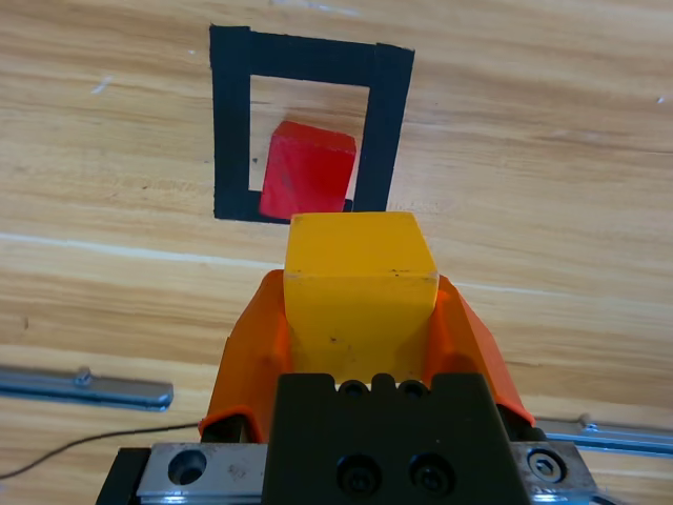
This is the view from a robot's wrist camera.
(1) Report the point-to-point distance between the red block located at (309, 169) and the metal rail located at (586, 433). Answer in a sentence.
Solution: Going straight from the red block located at (309, 169) to the metal rail located at (586, 433) covers 11.9 inches.
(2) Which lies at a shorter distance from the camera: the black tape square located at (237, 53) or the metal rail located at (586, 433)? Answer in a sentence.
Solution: The nearer to the camera, of the black tape square located at (237, 53) and the metal rail located at (586, 433), is the black tape square.
